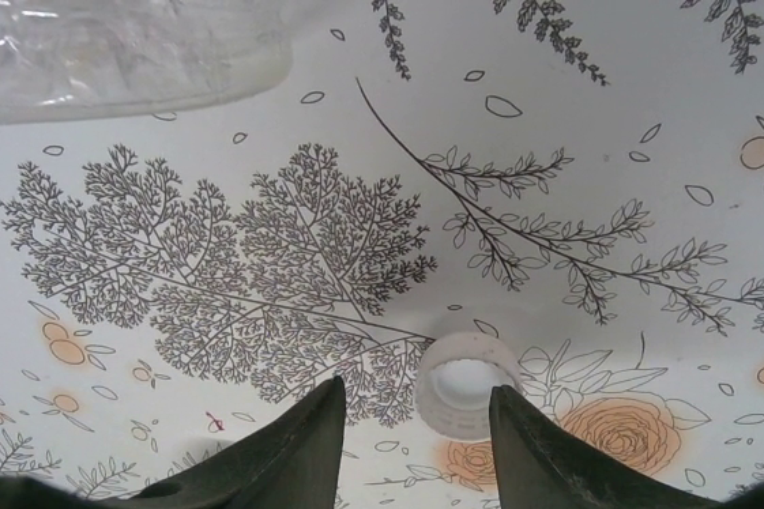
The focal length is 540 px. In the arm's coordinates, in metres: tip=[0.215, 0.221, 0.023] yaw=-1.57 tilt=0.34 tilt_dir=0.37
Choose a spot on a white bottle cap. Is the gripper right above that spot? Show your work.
White bottle cap: at (467, 381)
Spot straight below the gripper: (419, 376)
Error right in the image ≈ 0.014 m
Error up in the image ≈ 0.000 m
Image right, in the arm's axes = (cos(yaw), sin(yaw)) = (cos(-1.57), sin(-1.57)) = (0.001, -1.000)
Image up, in the arm's axes = (-sin(yaw), cos(yaw)) = (1.000, 0.001)
Move = error right * image right + error up * image up = 0.014 * (0.001, -1.000) + 0.000 * (1.000, 0.001) = (0.000, -0.014) m
Target = tip + move = (0.215, 0.221) + (0.000, -0.014) = (0.215, 0.207) m
Distance to move = sqrt(0.000^2 + (-0.014)^2) = 0.014 m
Lined up (within 0.02 m)? 0.014 < 0.02, so yes
